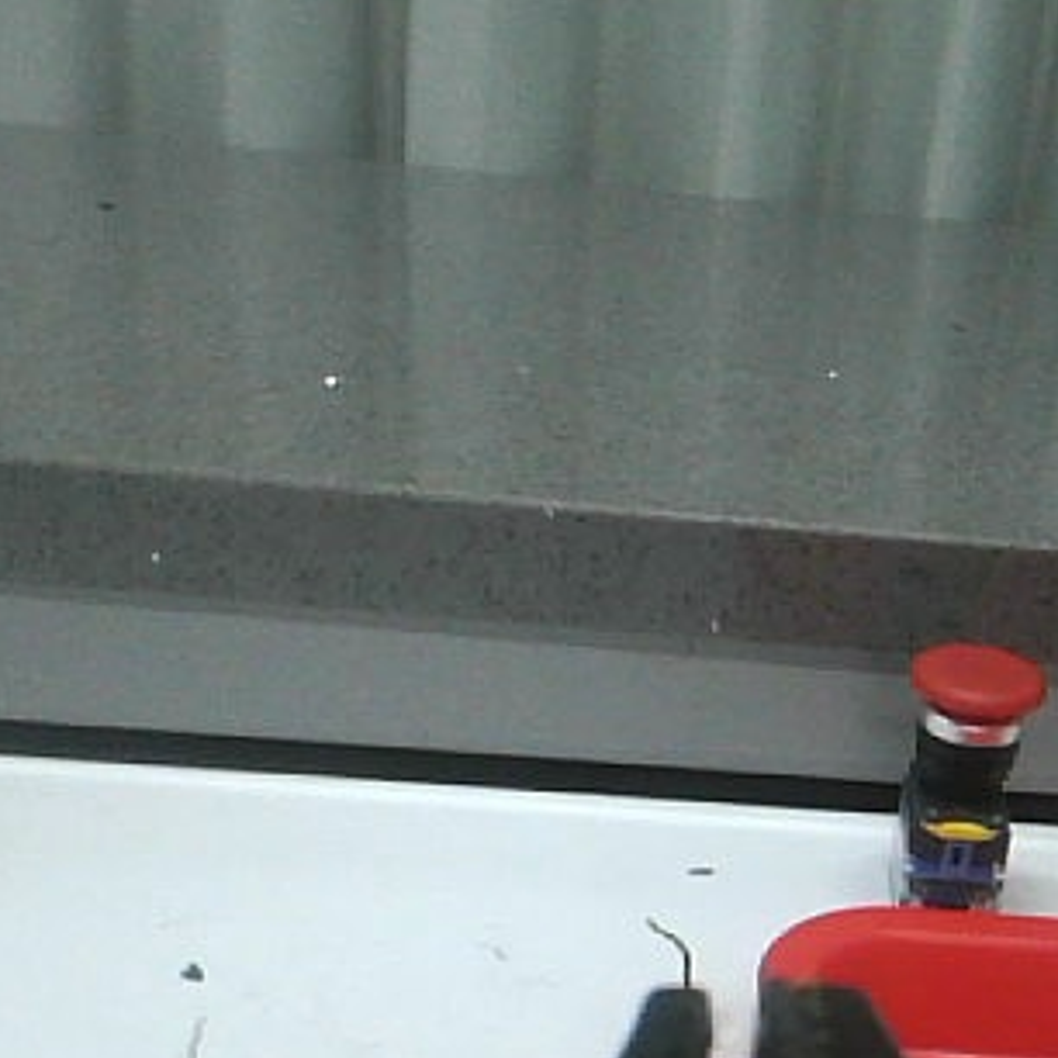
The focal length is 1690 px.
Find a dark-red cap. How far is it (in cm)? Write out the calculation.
Pixel: (973, 679)
Opposite edges: (914, 684), (1045, 684)
Span in pixels = 1045 - 914 = 131 px
Actual span: about 3.7 cm
Distance = focal length * actual span / span in pixels = 1690 * 3.7 / 131 = 47.7 cm
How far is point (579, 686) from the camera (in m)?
0.546
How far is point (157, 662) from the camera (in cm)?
53.9
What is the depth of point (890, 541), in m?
0.520
